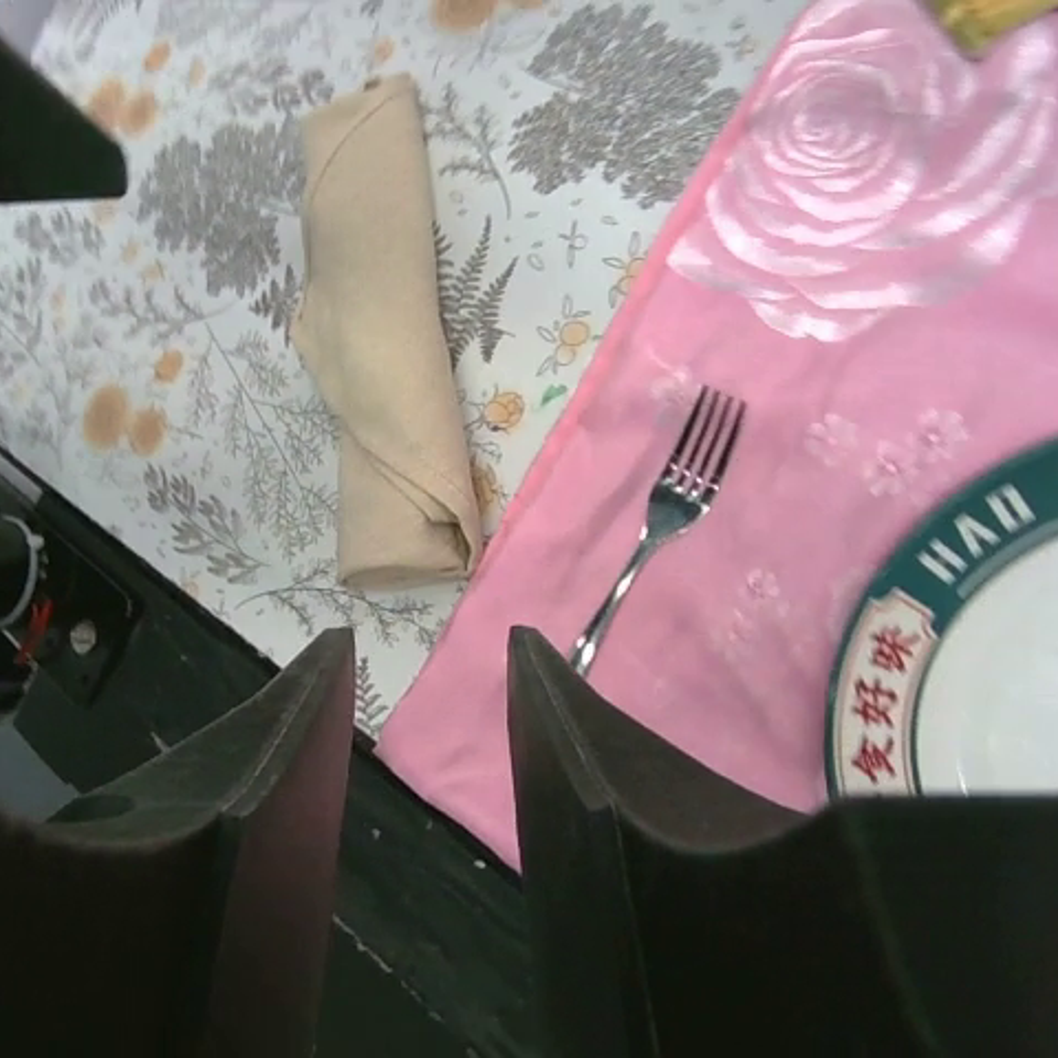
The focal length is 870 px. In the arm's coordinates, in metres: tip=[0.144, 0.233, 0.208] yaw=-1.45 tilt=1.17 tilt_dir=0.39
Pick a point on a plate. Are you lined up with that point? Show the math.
Plate: pixel (988, 673)
Spot straight below the gripper: (714, 694)
Gap right in the picture ≈ 0.085 m
Gap up in the picture ≈ 0.004 m
Picture right, in the arm's axes = (cos(yaw), sin(yaw)) = (cos(-1.45), sin(-1.45)) = (0.121, -0.993)
Picture up, in the arm's axes = (-sin(yaw), cos(yaw)) = (0.993, 0.121)
Move = gap right · picture right + gap up · picture up = 0.085 · (0.121, -0.993) + 0.004 · (0.993, 0.121) = (0.014, -0.084) m
Goal = tip + move = (0.144, 0.233) + (0.014, -0.084) = (0.158, 0.149) m
Distance to move = √(0.014² + (-0.084)²) = 0.085 m
Lined up (within 0.02 m)? 0.085 ≥ 0.02, so no
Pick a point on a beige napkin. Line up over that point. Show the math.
Beige napkin: pixel (364, 331)
Spot straight below the gripper: (714, 694)
Gap right in the picture ≈ -0.129 m
Gap up in the picture ≈ 0.155 m
Picture right, in the arm's axes = (cos(yaw), sin(yaw)) = (cos(-1.45), sin(-1.45)) = (0.121, -0.993)
Picture up, in the arm's axes = (-sin(yaw), cos(yaw)) = (0.993, 0.121)
Move = gap right · picture right + gap up · picture up = -0.129 · (0.121, -0.993) + 0.155 · (0.993, 0.121) = (0.138, 0.147) m
Goal = tip + move = (0.144, 0.233) + (0.138, 0.147) = (0.282, 0.380) m
Distance to move = √(0.138² + 0.147²) = 0.202 m
Lined up already (within 0.02 m)? 0.202 ≥ 0.02, so no
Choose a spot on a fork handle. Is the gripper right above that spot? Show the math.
Fork handle: pixel (640, 560)
Spot straight below the gripper: (714, 694)
Gap right in the picture ≈ -0.024 m
Gap up in the picture ≈ 0.050 m
Picture right, in the arm's axes = (cos(yaw), sin(yaw)) = (cos(-1.45), sin(-1.45)) = (0.121, -0.993)
Picture up, in the arm's axes = (-sin(yaw), cos(yaw)) = (0.993, 0.121)
Move = gap right · picture right + gap up · picture up = -0.024 · (0.121, -0.993) + 0.050 · (0.993, 0.121) = (0.047, 0.030) m
Goal = tip + move = (0.144, 0.233) + (0.047, 0.030) = (0.191, 0.263) m
Distance to move = √(0.047² + 0.030²) = 0.056 m
Lined up (within 0.02 m)? 0.056 ≥ 0.02, so no
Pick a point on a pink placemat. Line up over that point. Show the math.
Pink placemat: pixel (900, 252)
Spot straight below the gripper: (714, 694)
Gap right in the picture ≈ 0.075 m
Gap up in the picture ≈ 0.152 m
Picture right, in the arm's axes = (cos(yaw), sin(yaw)) = (cos(-1.45), sin(-1.45)) = (0.121, -0.993)
Picture up, in the arm's axes = (-sin(yaw), cos(yaw)) = (0.993, 0.121)
Move = gap right · picture right + gap up · picture up = 0.075 · (0.121, -0.993) + 0.152 · (0.993, 0.121) = (0.160, -0.056) m
Goal = tip + move = (0.144, 0.233) + (0.160, -0.056) = (0.304, 0.177) m
Distance to move = √(0.160² + (-0.056)²) = 0.170 m
Lined up already (within 0.02 m)? 0.170 ≥ 0.02, so no
